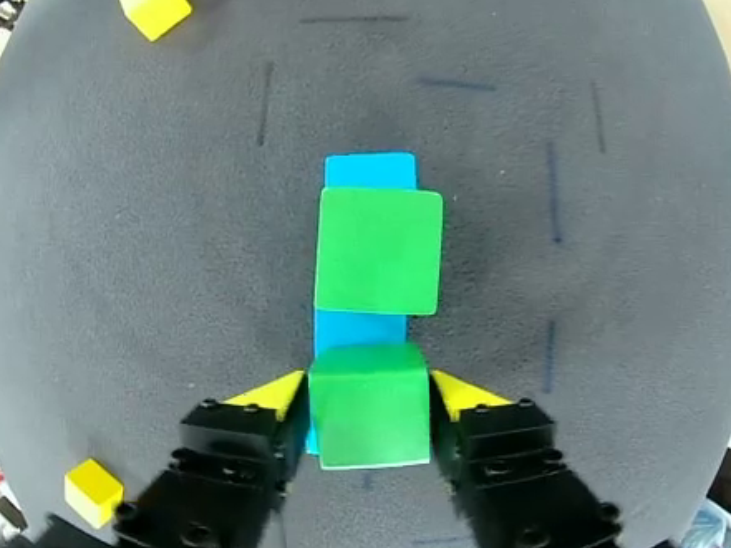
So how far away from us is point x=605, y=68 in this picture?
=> 13.1 centimetres.
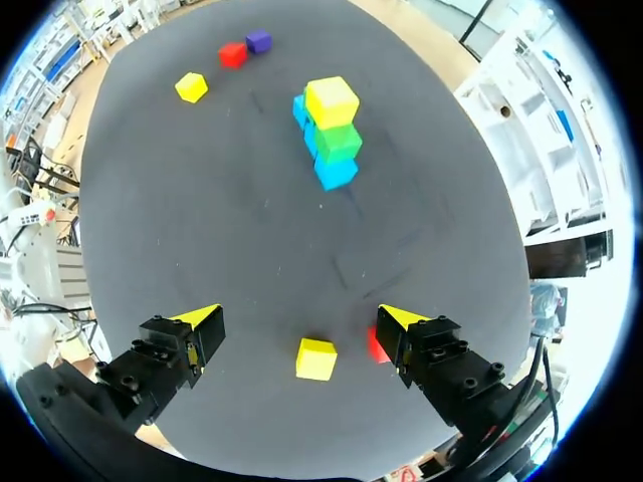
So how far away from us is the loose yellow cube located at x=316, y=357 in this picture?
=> 15.9 centimetres.
